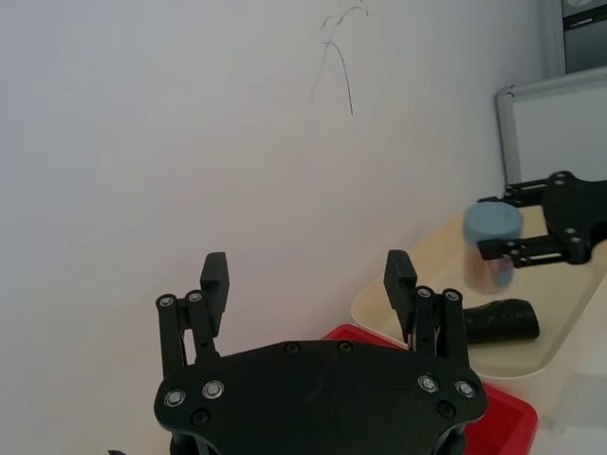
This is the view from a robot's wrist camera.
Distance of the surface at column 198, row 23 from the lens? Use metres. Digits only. 0.416
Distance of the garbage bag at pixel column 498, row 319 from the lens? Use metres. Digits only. 0.453
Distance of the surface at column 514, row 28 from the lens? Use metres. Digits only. 0.806
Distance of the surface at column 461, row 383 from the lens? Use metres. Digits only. 0.103
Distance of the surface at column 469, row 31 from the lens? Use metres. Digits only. 0.714
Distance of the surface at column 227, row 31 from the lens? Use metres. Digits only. 0.437
